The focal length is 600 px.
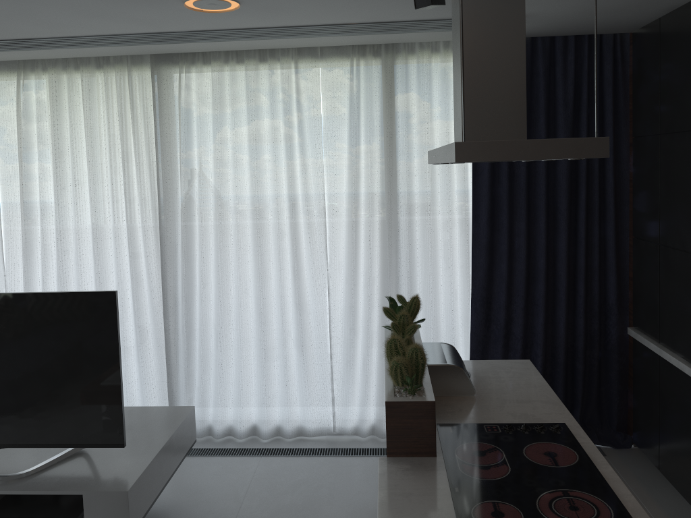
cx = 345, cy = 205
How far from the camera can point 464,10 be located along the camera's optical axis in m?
2.29

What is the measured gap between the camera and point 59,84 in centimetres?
392

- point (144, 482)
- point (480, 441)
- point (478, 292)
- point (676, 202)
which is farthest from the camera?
point (478, 292)

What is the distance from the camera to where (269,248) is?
392 centimetres

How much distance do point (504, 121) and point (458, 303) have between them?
72.4 inches

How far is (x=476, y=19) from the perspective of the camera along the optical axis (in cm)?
229

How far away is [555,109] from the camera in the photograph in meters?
3.69

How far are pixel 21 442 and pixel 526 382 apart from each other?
2.32m

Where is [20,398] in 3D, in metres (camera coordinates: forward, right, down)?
(2.66, -1.45, 0.86)

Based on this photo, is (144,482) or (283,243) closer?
(144,482)

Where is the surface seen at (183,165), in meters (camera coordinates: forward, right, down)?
(3.83, -1.04, -0.26)

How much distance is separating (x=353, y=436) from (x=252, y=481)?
0.80 metres

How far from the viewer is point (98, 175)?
396 centimetres

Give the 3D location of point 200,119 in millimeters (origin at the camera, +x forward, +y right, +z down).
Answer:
(3856, -936, -562)

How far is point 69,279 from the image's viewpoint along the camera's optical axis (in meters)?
4.03

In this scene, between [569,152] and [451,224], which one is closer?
[569,152]

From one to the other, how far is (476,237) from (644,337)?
3.63 ft

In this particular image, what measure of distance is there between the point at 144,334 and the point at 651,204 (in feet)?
10.7

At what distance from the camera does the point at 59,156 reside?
394cm

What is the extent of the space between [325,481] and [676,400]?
6.43ft

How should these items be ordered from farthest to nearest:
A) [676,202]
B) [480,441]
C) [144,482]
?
[676,202] > [144,482] > [480,441]

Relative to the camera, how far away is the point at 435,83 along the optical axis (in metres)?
3.80

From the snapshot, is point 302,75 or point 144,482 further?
point 302,75
